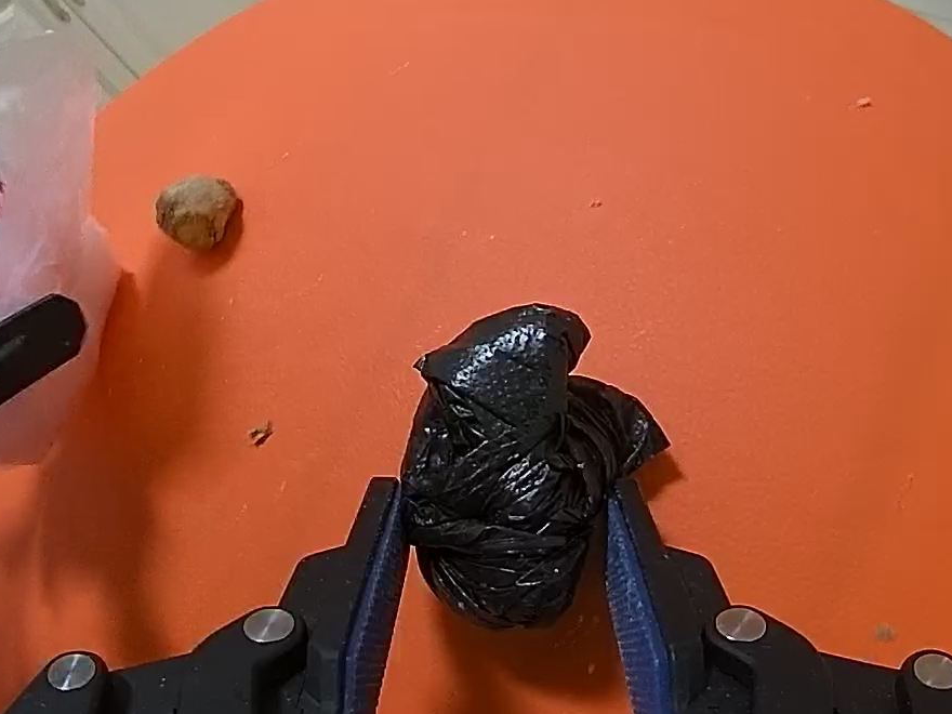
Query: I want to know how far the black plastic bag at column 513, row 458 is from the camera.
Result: Looks like 11.4cm.
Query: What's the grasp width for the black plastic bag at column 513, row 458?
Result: I'd say 3.8cm.
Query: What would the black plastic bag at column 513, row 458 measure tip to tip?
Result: That's around 5.6cm.
